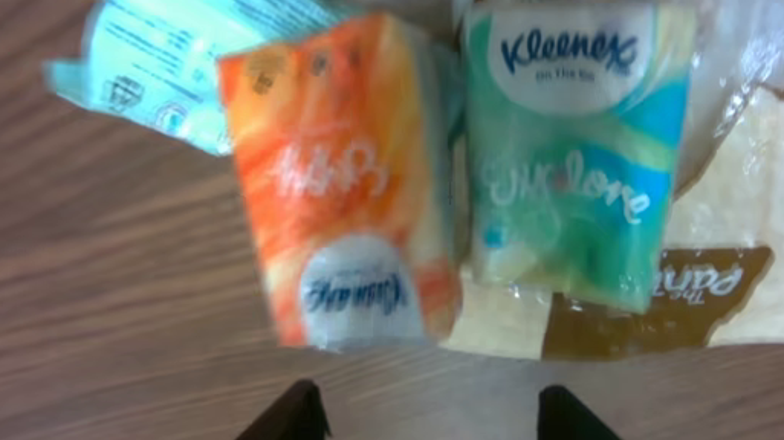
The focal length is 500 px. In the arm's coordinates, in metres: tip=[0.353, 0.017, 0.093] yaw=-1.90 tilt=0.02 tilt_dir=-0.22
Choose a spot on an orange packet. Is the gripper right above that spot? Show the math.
Orange packet: pixel (330, 98)
Where the gripper would land: (443, 336)
Offset right in the picture ≈ -0.025 m
Offset up in the picture ≈ 0.052 m
Picture right, in the arm's axes = (cos(yaw), sin(yaw)) = (cos(-1.90), sin(-1.90)) = (-0.323, -0.946)
Picture up, in the arm's axes = (-sin(yaw), cos(yaw)) = (0.946, -0.323)
Move = offset right × picture right + offset up × picture up = -0.025 × (-0.323, -0.946) + 0.052 × (0.946, -0.323) = (0.057, 0.007) m
Target = tip + move = (0.353, 0.017) + (0.057, 0.007) = (0.410, 0.024) m
Length of the move = √(0.057² + 0.007²) = 0.057 m
Lined up (within 0.02 m)? 0.057 ≥ 0.02, so no
